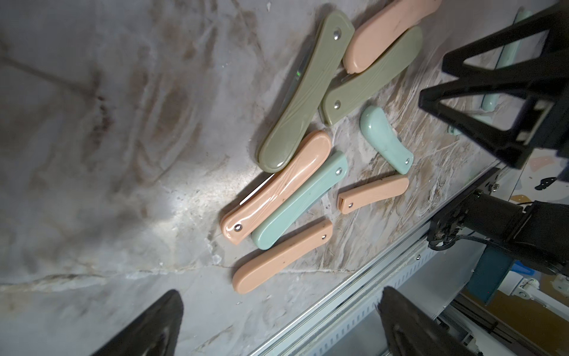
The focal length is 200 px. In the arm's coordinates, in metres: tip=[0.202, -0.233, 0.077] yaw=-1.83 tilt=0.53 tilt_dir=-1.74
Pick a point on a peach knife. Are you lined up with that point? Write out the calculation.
Peach knife: at (241, 220)
Going straight down, the gripper lands at: (241, 233)
Offset right in the picture ≈ 0.002 m
Offset up in the picture ≈ 0.010 m
Picture right, in the arm's axes = (cos(yaw), sin(yaw)) = (cos(-1.83), sin(-1.83)) = (-0.256, -0.967)
Picture up, in the arm's axes = (-sin(yaw), cos(yaw)) = (0.967, -0.256)
Move = offset right * picture right + offset up * picture up = 0.002 * (-0.256, -0.967) + 0.010 * (0.967, -0.256) = (0.009, -0.004) m
Goal = tip + move = (0.202, -0.233) + (0.009, -0.004) = (0.211, -0.237) m
Distance to move = sqrt(0.009^2 + (-0.004)^2) = 0.010 m
Lined up (within 0.02 m)? 0.010 < 0.02, so yes
